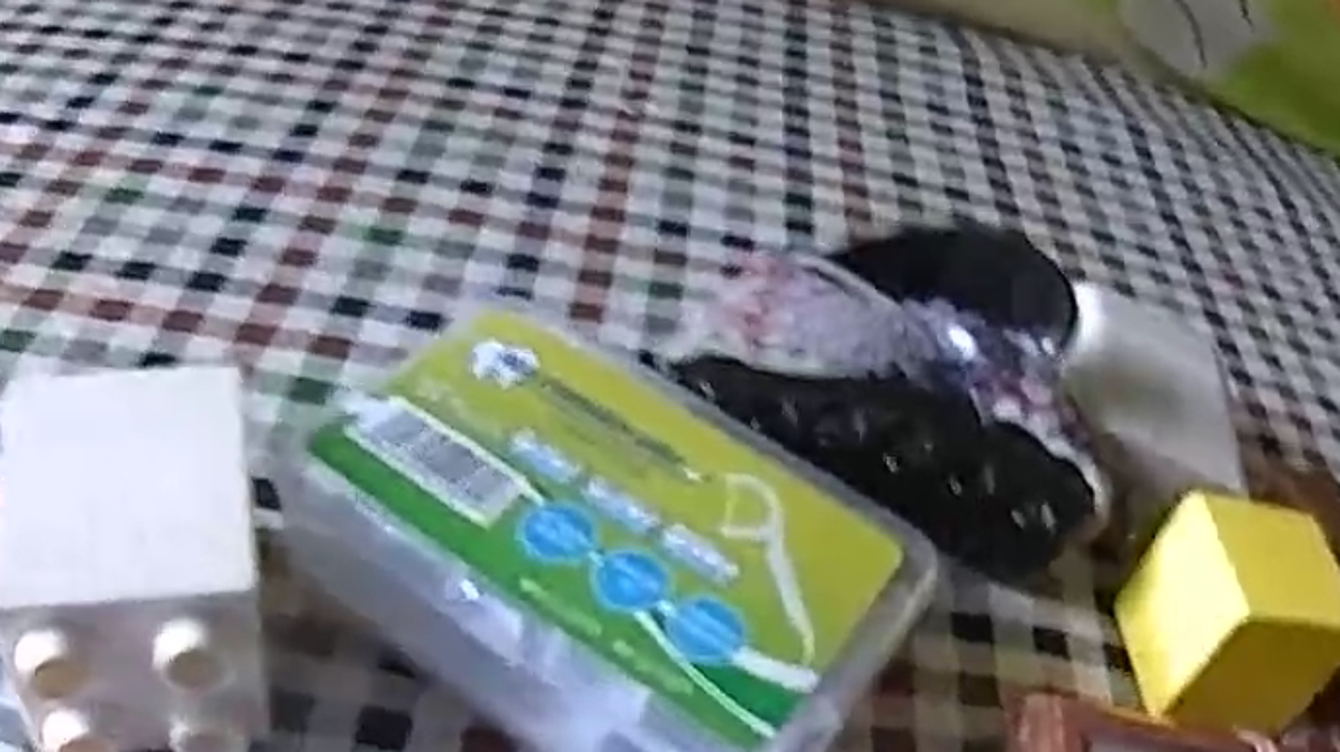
Question: If the yellow cube at (x=1235, y=607) and the white toy brick at (x=127, y=564) swapped places, would the yellow cube at (x=1235, y=607) end up farther left in the picture?
A) no
B) yes
Answer: B

Question: Once the picture is given a quarter turn to the right, is the yellow cube at (x=1235, y=607) positioned lower or higher than the green label at (x=613, y=554)?
A) lower
B) higher
Answer: A

Question: Going sideways from the left border of the picture to the white toy brick at (x=127, y=564), would the path cross the green label at (x=613, y=554)'s horizontal position?
A) no
B) yes
Answer: A

